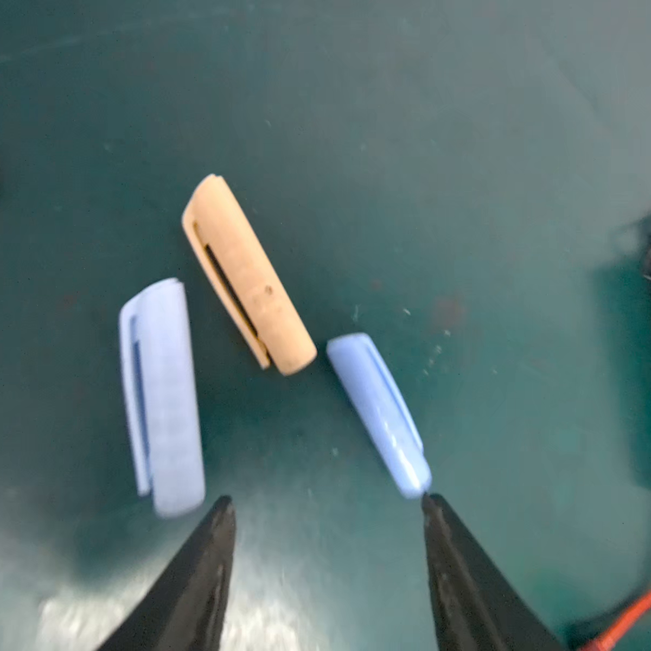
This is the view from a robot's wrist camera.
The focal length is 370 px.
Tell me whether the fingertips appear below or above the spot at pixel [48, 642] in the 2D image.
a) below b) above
b)
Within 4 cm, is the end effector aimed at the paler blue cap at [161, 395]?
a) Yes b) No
b)
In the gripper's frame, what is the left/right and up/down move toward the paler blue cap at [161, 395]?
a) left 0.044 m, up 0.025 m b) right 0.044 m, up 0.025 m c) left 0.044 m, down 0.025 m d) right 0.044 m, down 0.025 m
a)
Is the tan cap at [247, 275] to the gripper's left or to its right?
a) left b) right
a)
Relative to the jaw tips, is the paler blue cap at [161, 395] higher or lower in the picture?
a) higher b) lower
a)
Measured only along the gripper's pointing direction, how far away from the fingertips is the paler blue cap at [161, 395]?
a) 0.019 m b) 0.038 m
a)
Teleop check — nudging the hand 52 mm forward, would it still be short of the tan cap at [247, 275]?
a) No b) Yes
a)
